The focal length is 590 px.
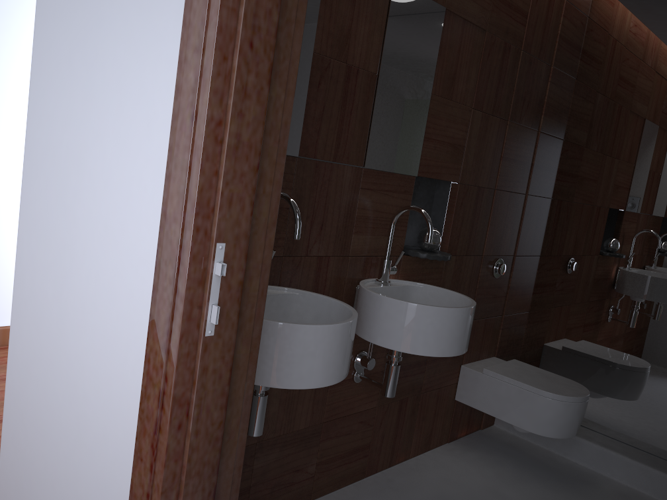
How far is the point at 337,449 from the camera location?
228 cm

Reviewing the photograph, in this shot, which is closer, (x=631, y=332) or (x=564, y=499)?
(x=564, y=499)

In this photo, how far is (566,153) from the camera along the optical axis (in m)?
3.13

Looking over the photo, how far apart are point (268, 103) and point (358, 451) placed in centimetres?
184

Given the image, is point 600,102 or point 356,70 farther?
point 600,102

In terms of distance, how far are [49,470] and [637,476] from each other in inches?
101

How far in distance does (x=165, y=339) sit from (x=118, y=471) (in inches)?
14.5

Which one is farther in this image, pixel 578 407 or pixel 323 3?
pixel 578 407

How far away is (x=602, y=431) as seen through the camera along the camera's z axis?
3.00m

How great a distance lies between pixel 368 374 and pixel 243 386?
4.68 ft

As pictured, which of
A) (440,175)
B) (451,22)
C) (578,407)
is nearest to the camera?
(451,22)

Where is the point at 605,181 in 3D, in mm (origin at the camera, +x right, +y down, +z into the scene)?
(1385, -349, 2995)

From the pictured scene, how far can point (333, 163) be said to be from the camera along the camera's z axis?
1.95 m

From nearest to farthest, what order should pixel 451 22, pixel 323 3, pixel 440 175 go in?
1. pixel 323 3
2. pixel 451 22
3. pixel 440 175

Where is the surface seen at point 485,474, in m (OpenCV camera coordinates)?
(0.69, 1.02, 2.66)

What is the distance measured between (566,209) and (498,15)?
1.15 metres

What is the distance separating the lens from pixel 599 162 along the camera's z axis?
9.88 feet

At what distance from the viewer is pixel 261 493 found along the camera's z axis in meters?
2.02

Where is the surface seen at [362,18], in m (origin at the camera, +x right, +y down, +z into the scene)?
(0.10, -0.75, 1.91)

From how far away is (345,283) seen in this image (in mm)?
2115

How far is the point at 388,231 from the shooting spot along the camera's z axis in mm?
2165

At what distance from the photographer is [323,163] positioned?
1.91 metres

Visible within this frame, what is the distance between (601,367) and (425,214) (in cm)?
159
